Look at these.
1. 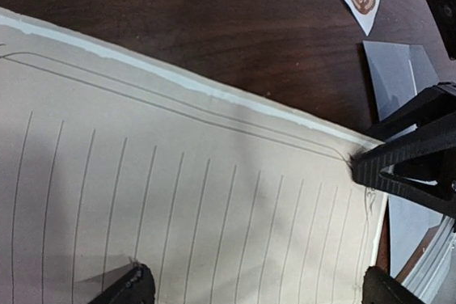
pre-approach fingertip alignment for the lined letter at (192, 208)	2.7 cm to the left, 1.9 cm up
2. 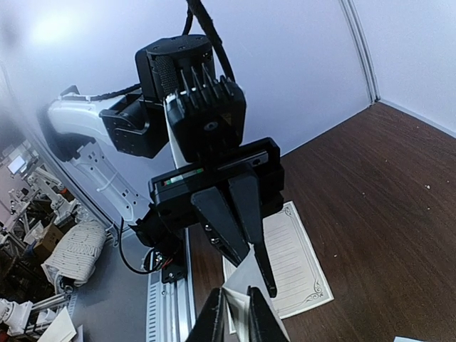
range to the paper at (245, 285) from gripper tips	0.9 cm
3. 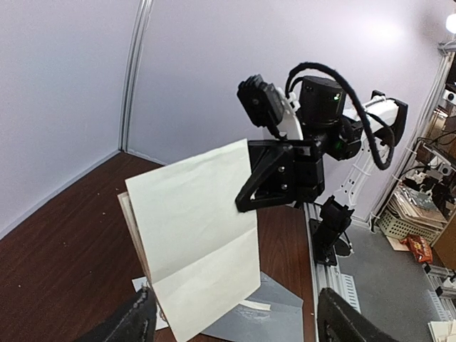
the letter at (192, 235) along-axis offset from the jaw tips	8.8 cm
